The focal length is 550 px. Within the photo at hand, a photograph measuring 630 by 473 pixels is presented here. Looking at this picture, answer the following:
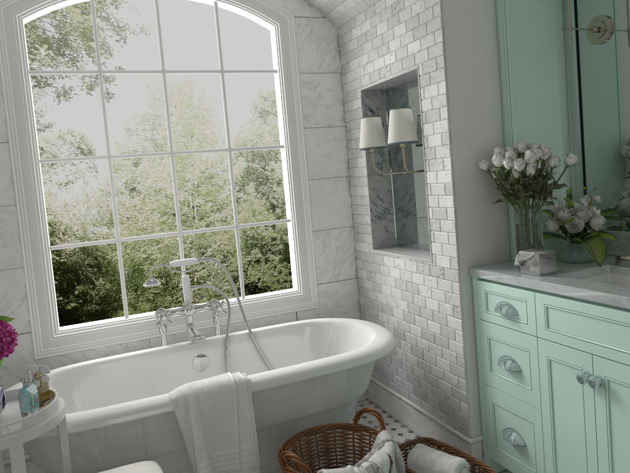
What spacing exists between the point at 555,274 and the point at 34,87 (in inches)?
297

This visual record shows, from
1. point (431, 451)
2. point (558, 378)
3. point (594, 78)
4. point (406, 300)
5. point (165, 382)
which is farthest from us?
point (406, 300)

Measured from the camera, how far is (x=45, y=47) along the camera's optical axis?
7747 millimetres

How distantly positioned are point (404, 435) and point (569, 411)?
4.38 feet

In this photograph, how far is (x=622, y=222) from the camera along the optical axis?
285cm

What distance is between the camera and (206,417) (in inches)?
97.1

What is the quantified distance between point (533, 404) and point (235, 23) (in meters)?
7.71

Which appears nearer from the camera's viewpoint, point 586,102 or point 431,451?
point 431,451

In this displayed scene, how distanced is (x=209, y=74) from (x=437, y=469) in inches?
289

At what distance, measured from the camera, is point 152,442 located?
250cm

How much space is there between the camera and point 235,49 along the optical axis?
880cm

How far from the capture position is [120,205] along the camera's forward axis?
8198 mm

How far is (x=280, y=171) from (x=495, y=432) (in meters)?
6.72

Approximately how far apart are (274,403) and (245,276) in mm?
6334

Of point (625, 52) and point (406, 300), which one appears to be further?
point (406, 300)

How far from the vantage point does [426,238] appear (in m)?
3.47

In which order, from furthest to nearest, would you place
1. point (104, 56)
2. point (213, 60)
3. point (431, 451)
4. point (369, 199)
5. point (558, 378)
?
1. point (213, 60)
2. point (104, 56)
3. point (369, 199)
4. point (431, 451)
5. point (558, 378)

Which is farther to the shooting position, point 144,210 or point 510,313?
point 144,210

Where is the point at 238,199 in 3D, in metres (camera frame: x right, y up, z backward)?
(-1.25, 0.23, -8.89)

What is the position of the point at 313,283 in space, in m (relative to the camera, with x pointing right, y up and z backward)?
(-0.01, -0.50, -3.89)

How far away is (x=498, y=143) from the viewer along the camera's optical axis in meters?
2.99

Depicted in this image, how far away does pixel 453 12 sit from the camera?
285 cm

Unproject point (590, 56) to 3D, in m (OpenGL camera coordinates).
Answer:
(1.49, 0.84, -2.94)
